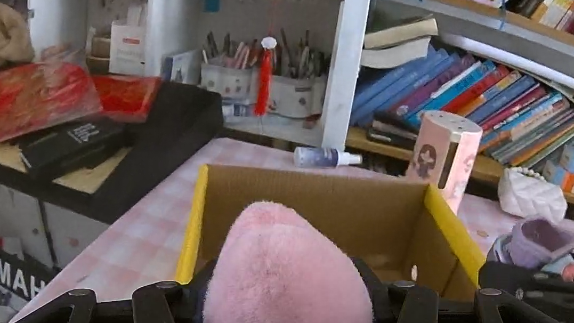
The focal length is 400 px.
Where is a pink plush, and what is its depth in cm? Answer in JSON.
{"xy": [288, 306], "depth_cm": 8.7}
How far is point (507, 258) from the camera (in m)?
0.173
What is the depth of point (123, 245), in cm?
41.5
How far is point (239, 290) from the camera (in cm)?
8.8
